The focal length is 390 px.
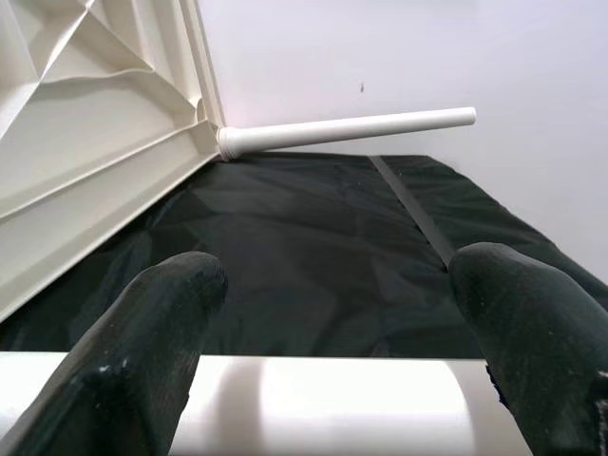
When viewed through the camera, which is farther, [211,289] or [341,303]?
[341,303]

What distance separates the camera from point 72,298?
22.1 centimetres

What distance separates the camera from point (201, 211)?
0.362 meters

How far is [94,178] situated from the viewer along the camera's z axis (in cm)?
31.0

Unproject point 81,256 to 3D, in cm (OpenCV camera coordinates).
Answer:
(-15.9, 2.9, 26.9)

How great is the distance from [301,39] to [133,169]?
338mm

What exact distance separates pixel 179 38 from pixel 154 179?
0.237 meters

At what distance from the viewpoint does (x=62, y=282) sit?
237 millimetres

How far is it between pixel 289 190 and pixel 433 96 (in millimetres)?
308

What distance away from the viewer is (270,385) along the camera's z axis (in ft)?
0.419

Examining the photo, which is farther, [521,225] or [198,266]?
[521,225]

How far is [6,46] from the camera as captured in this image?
22.3 cm

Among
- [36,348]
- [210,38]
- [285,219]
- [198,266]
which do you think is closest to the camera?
[198,266]

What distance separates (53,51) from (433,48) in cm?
49.5

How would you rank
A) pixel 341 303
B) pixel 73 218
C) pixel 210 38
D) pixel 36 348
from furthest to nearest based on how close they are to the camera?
pixel 210 38
pixel 73 218
pixel 341 303
pixel 36 348

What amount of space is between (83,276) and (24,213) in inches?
2.15

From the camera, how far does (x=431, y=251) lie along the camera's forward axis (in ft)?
0.984

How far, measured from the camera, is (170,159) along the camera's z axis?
0.447 m

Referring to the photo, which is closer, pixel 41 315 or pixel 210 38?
pixel 41 315

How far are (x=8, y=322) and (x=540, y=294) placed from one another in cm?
24.2

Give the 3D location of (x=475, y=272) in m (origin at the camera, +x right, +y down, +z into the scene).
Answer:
(0.040, 0.013, 0.089)

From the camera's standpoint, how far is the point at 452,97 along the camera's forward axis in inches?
23.17

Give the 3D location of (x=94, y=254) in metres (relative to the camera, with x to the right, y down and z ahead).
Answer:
(-0.153, 0.028, 0.275)
